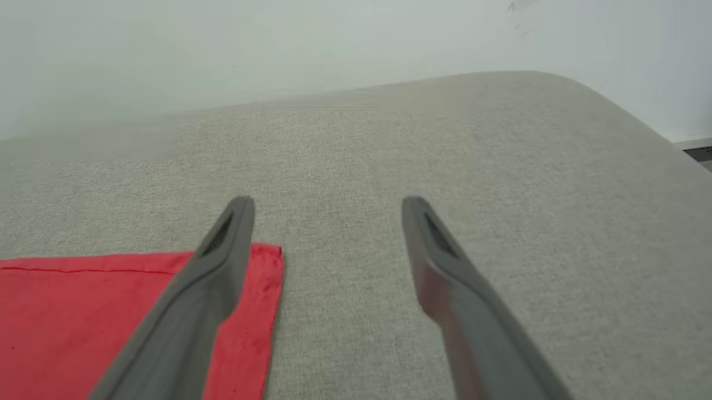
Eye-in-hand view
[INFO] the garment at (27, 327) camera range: 0.188 meters.
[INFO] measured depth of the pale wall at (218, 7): 0.480 meters.
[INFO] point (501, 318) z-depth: 0.073 meters.
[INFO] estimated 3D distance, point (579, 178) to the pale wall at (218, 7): 0.473 meters.
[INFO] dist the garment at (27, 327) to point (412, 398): 0.209 meters.
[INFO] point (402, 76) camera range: 0.586 meters.
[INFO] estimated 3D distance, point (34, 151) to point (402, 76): 0.490 meters.
